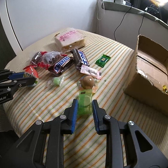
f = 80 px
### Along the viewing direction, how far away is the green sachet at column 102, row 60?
~198 mm.

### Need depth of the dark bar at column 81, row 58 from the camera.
~177 mm.

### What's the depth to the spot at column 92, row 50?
~232 mm.

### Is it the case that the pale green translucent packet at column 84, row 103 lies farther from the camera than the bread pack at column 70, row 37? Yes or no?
No.

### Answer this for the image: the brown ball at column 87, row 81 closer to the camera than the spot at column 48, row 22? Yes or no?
Yes.

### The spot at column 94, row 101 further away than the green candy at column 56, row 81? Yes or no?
No.

